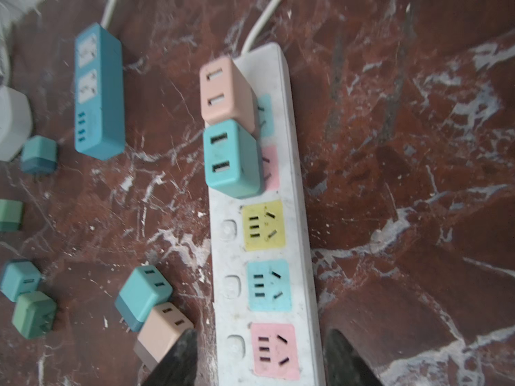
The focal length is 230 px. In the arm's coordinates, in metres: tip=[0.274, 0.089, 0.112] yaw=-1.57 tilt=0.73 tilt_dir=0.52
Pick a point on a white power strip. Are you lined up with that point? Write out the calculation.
White power strip: pixel (222, 256)
Going straight down, the gripper lands at: (299, 299)
Error right in the image ≈ -0.063 m
Error up in the image ≈ 0.027 m
Image right, in the arm's axes = (cos(yaw), sin(yaw)) = (cos(-1.57), sin(-1.57)) = (0.001, -1.000)
Image up, in the arm's axes = (-sin(yaw), cos(yaw)) = (1.000, 0.001)
Move = error right · image right + error up · image up = -0.063 · (0.001, -1.000) + 0.027 · (1.000, 0.001) = (0.027, 0.063) m
Goal = tip + move = (0.274, 0.089) + (0.027, 0.063) = (0.301, 0.152) m
Length of the move = √(0.027² + 0.063²) = 0.069 m
Lined up (within 0.02 m)? 0.069 ≥ 0.02, so no
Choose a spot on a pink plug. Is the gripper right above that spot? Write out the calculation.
Pink plug: pixel (224, 89)
Going straight down, the gripper lands at: (299, 299)
Error right in the image ≈ -0.034 m
Error up in the image ≈ 0.130 m
Image right, in the arm's axes = (cos(yaw), sin(yaw)) = (cos(-1.57), sin(-1.57)) = (0.001, -1.000)
Image up, in the arm's axes = (-sin(yaw), cos(yaw)) = (1.000, 0.001)
Move = error right · image right + error up · image up = -0.034 · (0.001, -1.000) + 0.130 · (1.000, 0.001) = (0.130, 0.034) m
Goal = tip + move = (0.274, 0.089) + (0.130, 0.034) = (0.404, 0.123) m
Length of the move = √(0.130² + 0.034²) = 0.134 m
Lined up (within 0.02 m)? 0.134 ≥ 0.02, so no
